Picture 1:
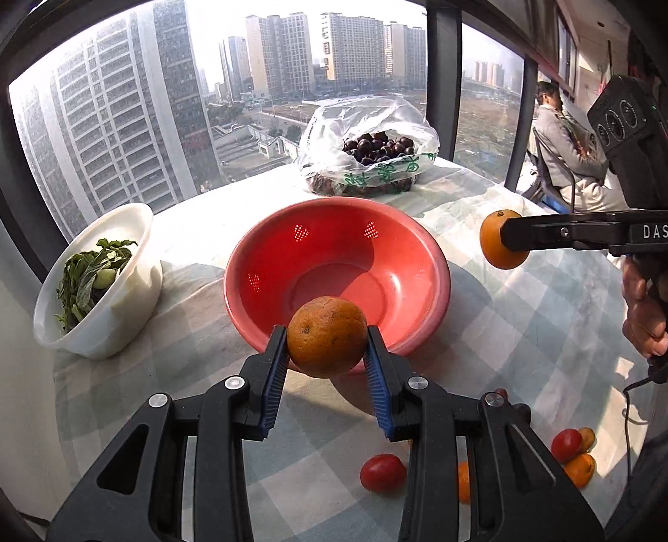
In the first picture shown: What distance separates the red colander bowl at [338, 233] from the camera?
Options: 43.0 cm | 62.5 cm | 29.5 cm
29.5 cm
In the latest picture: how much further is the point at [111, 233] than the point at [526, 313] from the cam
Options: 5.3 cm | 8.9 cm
5.3 cm
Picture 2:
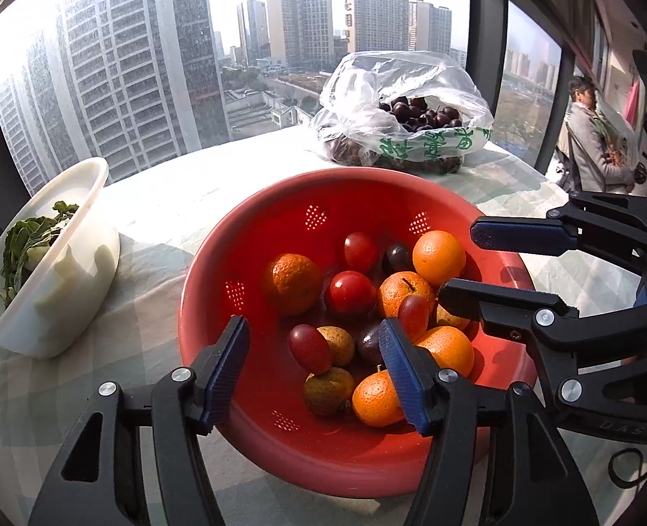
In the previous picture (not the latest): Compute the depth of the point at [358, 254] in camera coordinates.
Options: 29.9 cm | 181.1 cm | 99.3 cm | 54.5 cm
29.9 cm
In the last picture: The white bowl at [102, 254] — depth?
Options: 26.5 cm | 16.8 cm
16.8 cm
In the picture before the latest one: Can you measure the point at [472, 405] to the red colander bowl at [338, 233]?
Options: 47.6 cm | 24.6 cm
24.6 cm
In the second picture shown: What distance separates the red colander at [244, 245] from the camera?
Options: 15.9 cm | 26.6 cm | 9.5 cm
15.9 cm
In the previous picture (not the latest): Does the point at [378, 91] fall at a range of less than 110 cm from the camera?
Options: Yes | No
Yes
